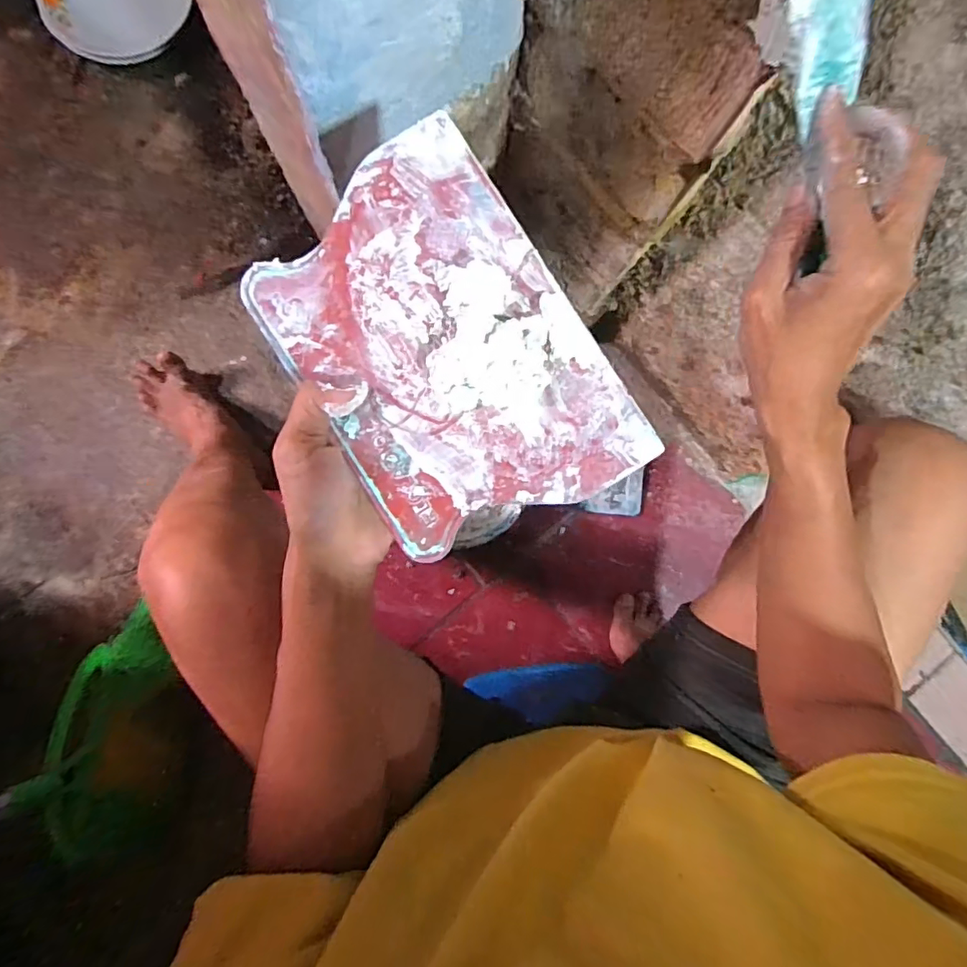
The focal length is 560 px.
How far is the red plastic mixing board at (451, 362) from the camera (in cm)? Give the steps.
Edge pixels: (363, 158), (585, 499)
Physical size ~ 20.8 cm
Apparent size = sqrt((585 - 363)**2 + (499 - 158)**2) = 407 px
Distance from the camera = focal length * physical size / apparent size = 560 * 20.8 / 407 = 28.6 cm
